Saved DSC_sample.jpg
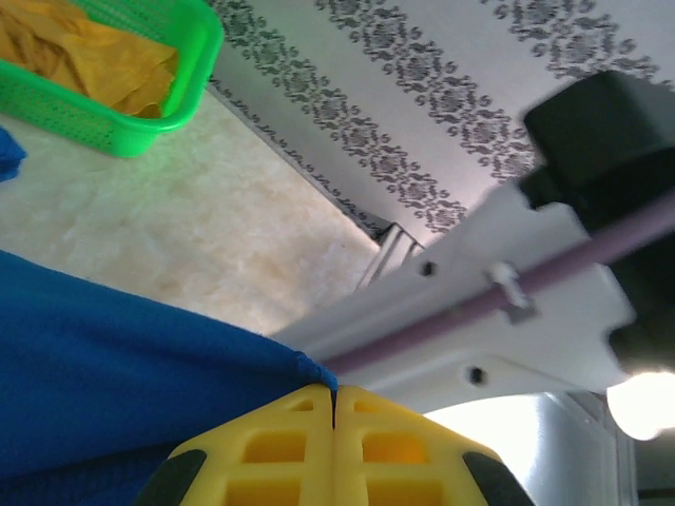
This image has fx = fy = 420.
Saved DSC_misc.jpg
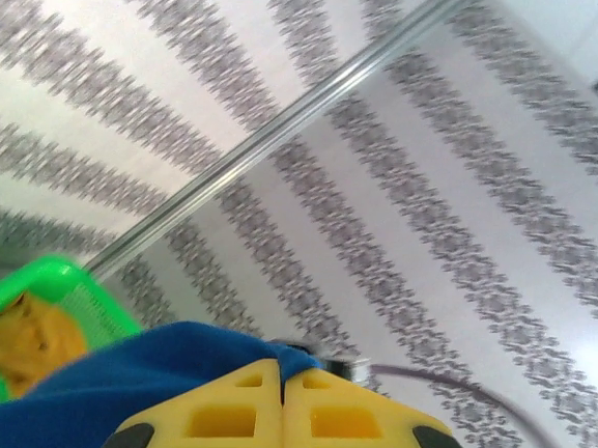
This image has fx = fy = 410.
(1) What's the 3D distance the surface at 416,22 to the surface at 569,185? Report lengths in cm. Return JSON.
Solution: {"result_cm": 37.8}
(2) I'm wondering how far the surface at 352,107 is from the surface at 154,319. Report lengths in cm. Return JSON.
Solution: {"result_cm": 56.6}
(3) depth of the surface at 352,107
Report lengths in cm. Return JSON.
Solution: {"result_cm": 76.9}
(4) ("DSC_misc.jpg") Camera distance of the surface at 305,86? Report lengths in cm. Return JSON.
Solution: {"result_cm": 74.4}
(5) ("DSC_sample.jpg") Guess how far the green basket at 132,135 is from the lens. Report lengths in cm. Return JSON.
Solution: {"result_cm": 42.5}
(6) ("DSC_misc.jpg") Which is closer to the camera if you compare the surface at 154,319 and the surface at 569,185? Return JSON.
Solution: {"result": "surface at 569,185"}
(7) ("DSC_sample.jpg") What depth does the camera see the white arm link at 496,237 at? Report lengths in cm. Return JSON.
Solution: {"result_cm": 11.9}
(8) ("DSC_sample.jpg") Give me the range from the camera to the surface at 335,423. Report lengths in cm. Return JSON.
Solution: {"result_cm": 7.3}
